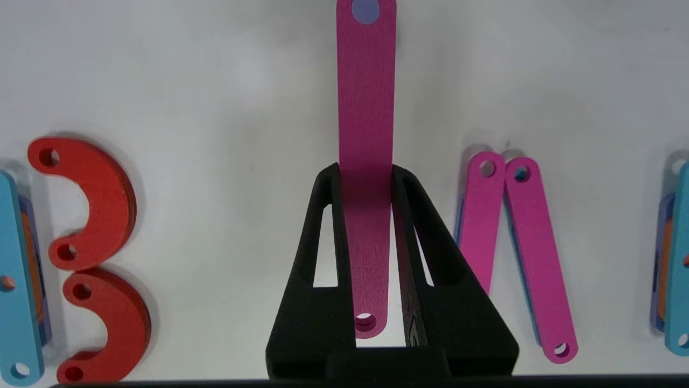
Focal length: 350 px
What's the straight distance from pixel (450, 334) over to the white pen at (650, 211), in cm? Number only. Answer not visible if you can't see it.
not visible
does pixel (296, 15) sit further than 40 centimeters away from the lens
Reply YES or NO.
NO
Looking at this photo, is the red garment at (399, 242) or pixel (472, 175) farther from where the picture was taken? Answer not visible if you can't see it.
not visible
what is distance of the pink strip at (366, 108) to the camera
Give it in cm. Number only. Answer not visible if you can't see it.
11.4
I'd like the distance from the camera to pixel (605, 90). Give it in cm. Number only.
19.3
